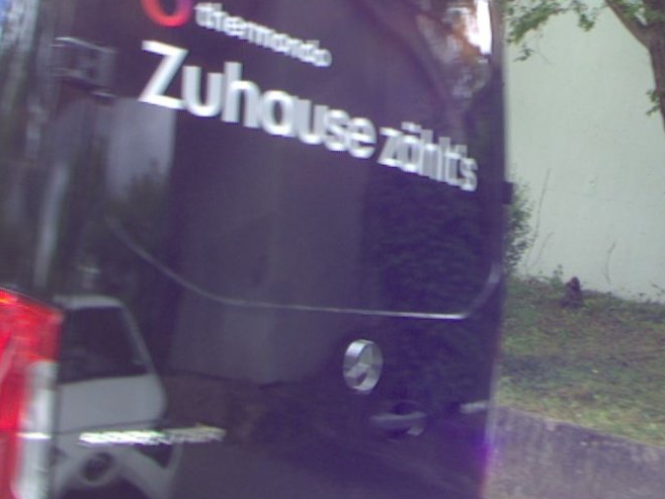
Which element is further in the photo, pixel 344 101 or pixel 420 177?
pixel 420 177

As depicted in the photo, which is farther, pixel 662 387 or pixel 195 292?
pixel 662 387

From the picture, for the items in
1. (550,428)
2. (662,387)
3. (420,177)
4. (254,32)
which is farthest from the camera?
(662,387)

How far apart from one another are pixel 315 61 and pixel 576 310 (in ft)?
25.6

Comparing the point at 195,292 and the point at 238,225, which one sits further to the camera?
the point at 238,225

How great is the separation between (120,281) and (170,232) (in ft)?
0.69

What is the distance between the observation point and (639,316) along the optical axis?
9425 millimetres

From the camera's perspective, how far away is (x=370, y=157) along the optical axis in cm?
242

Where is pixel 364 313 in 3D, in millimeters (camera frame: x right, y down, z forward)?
(83, 151, 2447)

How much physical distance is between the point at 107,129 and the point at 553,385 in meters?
5.60

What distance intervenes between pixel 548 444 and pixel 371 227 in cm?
416

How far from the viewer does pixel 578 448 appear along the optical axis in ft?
20.2

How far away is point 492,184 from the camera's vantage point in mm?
3057

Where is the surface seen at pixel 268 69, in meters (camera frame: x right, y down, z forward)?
(-0.13, -0.37, 2.15)

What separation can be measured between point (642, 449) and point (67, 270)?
4854 mm

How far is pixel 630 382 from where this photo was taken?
23.3 feet

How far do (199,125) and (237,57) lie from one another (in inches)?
6.3

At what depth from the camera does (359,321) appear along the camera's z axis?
251cm

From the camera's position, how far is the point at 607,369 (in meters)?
7.46

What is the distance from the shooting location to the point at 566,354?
7.85 meters

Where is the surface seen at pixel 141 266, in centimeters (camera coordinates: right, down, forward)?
(-34, 3, 187)

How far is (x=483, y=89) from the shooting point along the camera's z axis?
2964mm

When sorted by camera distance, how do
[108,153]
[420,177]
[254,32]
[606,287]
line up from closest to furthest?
[108,153] → [254,32] → [420,177] → [606,287]
